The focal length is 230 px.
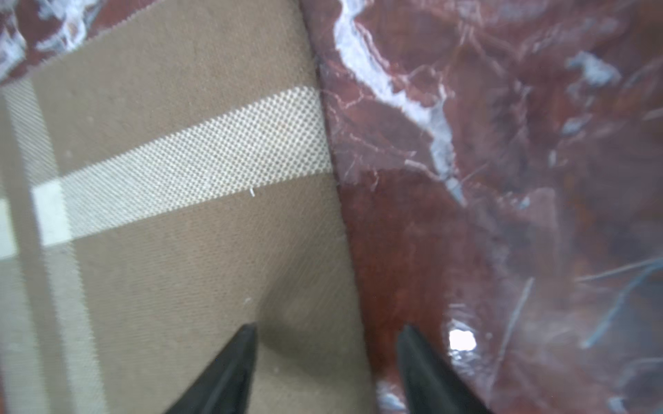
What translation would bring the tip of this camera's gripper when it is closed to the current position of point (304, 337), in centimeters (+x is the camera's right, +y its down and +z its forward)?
(-0.9, 0.1, 0.1)

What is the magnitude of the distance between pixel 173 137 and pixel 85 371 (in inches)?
5.00

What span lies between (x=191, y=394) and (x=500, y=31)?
14.8 centimetres

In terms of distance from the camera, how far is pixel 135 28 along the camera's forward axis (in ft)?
0.354

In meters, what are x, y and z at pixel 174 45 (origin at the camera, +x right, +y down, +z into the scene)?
(-0.068, -0.067, 0.105)

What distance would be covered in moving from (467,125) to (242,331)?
112 millimetres

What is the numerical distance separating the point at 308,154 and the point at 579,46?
0.334ft

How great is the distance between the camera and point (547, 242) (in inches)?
3.39

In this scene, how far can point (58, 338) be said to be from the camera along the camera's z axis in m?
0.126

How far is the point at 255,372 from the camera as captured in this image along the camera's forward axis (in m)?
0.102

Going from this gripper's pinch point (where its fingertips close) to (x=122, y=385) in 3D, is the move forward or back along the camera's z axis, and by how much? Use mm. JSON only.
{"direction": "forward", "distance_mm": 23}

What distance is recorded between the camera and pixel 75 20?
5.01 inches

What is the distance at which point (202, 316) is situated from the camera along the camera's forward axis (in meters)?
0.106

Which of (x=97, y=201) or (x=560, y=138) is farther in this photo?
(x=97, y=201)

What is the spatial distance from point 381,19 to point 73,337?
0.210 m

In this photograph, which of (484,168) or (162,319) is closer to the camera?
(484,168)

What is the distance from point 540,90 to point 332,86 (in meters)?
0.077

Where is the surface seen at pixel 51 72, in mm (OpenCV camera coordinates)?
(-146, -65, 123)

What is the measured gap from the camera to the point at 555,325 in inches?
3.41

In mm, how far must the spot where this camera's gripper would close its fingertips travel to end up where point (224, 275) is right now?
50

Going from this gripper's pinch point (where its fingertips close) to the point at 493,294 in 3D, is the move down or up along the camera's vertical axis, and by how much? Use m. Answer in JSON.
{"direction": "up", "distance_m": 0.018}

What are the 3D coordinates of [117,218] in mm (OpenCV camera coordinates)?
(-101, 7, 113)

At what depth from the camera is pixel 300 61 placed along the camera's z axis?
0.310 ft

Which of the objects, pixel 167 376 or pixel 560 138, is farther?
pixel 167 376

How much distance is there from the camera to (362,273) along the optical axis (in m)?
0.100
